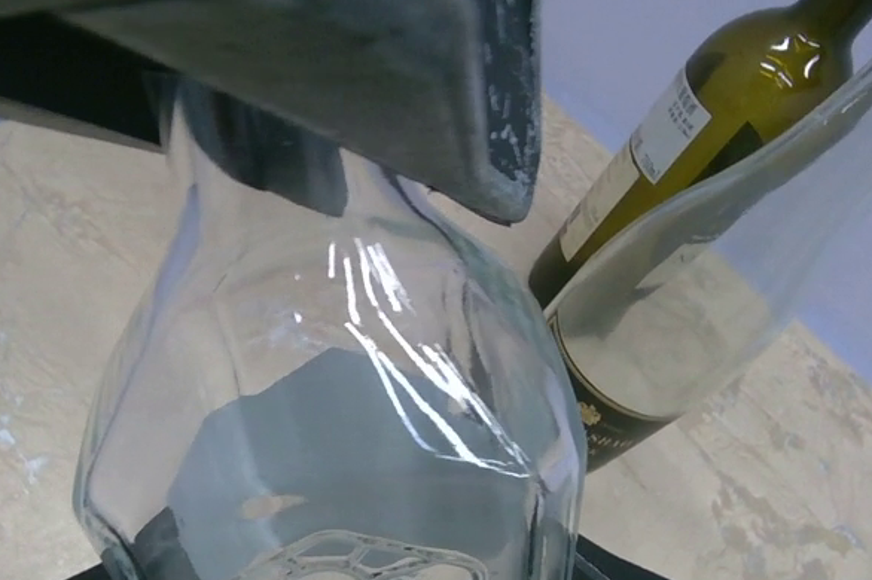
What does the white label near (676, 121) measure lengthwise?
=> Around 4.2 centimetres.
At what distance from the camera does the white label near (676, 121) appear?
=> Around 31.4 centimetres.
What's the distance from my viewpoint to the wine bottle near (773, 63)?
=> Around 28.4 centimetres.
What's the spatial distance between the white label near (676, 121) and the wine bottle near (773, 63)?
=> Around 4.5 centimetres.
